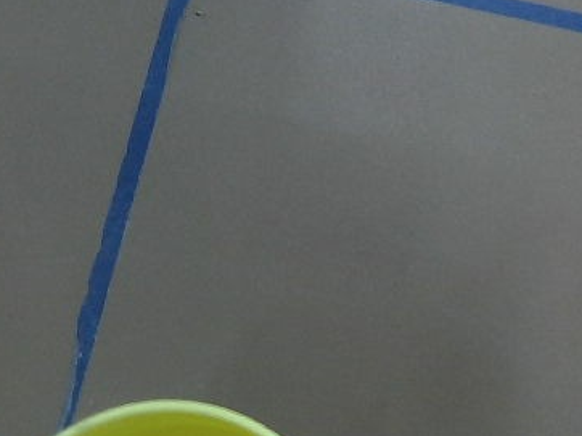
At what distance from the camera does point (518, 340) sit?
35.0 cm

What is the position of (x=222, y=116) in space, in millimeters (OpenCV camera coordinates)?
(-33, -49, 353)

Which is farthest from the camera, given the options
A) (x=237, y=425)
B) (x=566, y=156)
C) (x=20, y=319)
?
(x=566, y=156)

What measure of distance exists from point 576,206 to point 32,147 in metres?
0.260

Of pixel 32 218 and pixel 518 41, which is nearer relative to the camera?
pixel 32 218

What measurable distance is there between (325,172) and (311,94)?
39 millimetres

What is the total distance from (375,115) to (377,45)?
0.035 meters

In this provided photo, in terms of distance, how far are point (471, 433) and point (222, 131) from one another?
0.180 m

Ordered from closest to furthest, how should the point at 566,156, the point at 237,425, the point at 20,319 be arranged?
the point at 237,425 < the point at 20,319 < the point at 566,156

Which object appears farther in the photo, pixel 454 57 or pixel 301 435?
pixel 454 57

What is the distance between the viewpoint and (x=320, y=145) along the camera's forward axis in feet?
1.163

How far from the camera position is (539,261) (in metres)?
0.355

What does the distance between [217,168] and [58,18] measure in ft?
0.349

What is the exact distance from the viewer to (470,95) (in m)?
0.362

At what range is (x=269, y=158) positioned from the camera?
352 millimetres

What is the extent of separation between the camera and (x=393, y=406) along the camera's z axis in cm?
34.1

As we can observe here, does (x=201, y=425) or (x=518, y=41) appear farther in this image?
(x=518, y=41)

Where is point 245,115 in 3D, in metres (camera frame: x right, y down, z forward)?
(-0.022, -0.049, 0.354)

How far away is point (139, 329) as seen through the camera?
338 mm

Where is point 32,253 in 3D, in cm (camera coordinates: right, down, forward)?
(-11.7, 1.6, 33.9)

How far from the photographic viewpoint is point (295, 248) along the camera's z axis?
0.348 metres

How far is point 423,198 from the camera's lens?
355 mm

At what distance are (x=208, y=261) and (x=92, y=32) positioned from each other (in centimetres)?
12.4
